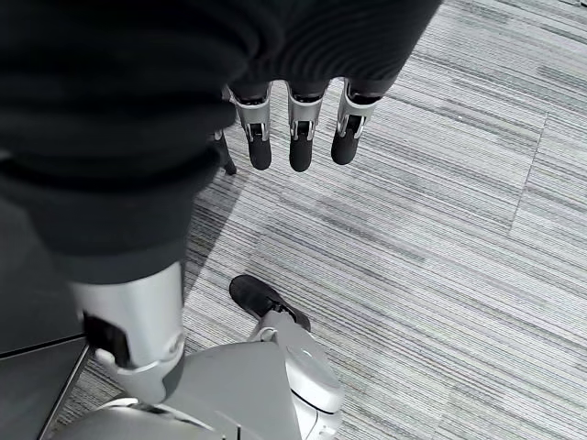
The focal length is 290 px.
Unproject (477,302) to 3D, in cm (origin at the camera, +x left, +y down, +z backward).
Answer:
(-37.0, 12.8, -54.4)

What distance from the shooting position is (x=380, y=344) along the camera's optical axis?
545mm

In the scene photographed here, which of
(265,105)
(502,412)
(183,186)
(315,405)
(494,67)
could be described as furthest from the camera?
(494,67)

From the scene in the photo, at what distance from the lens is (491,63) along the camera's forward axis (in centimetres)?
61.5

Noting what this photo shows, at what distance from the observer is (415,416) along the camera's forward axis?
0.523m

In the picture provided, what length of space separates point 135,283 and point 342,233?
1.775 ft

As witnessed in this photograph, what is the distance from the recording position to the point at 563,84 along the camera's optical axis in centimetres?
59.5

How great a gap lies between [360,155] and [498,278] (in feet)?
1.151

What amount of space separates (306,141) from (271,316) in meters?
0.320

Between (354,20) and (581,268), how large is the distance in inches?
28.75

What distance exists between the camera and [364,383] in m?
0.537

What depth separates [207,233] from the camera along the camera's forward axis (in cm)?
60.4

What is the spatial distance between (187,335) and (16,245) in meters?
0.403

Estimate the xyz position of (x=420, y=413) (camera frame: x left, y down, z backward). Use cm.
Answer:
(-25.4, 32.3, -52.3)

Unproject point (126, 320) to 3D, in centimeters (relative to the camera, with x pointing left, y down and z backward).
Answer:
(3.7, 2.1, -7.0)

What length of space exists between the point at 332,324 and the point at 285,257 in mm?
158

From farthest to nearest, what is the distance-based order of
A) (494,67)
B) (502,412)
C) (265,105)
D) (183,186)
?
(494,67) → (502,412) → (265,105) → (183,186)

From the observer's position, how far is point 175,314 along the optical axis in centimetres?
8.0

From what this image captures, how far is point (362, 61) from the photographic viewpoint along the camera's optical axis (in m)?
0.084

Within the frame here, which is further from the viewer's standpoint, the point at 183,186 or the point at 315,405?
the point at 315,405

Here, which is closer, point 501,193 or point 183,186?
point 183,186

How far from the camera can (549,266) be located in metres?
0.543

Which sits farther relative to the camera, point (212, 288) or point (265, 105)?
point (212, 288)
